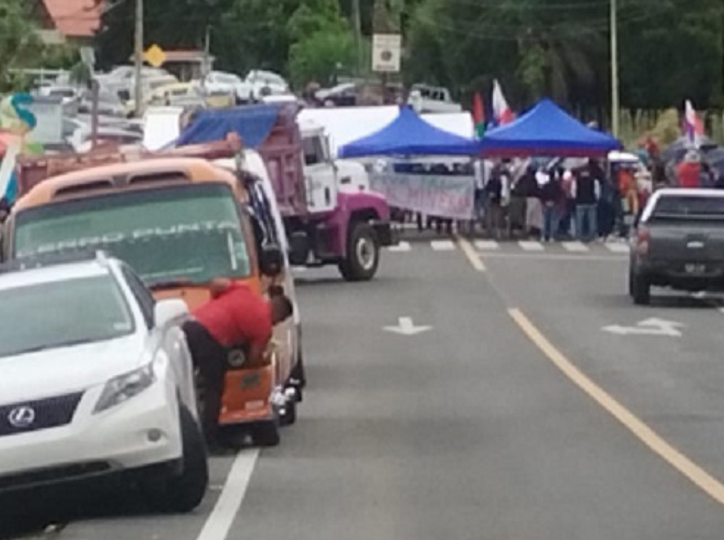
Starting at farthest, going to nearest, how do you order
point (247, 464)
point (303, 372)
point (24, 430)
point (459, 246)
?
point (459, 246)
point (303, 372)
point (247, 464)
point (24, 430)

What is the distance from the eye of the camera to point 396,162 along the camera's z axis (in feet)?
199

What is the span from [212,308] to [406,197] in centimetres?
4115

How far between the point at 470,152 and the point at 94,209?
38071 mm

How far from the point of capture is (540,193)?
6057 cm

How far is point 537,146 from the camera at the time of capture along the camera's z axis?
194ft

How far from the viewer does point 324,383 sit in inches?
1148

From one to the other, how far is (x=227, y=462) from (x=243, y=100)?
59.5 m

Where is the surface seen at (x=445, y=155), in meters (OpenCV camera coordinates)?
(1.88, -2.60, 59.85)

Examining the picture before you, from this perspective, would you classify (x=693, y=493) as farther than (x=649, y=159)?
No

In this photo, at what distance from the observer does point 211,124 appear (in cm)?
4277

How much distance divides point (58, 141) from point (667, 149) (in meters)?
15.2

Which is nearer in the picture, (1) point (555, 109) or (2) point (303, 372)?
(2) point (303, 372)

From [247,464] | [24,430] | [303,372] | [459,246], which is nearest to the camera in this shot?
[24,430]

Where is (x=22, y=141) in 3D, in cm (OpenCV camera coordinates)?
(-578, -218, 4485)

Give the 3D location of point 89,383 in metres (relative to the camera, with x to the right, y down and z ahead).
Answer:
(-1.68, 0.70, 16.25)

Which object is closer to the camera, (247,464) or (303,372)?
(247,464)

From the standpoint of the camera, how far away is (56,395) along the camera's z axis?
16.2 m

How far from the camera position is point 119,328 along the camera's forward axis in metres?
17.3

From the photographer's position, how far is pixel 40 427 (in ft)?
52.8

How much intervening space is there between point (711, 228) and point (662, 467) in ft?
71.5

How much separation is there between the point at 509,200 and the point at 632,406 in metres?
35.4

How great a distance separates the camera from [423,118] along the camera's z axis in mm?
62771
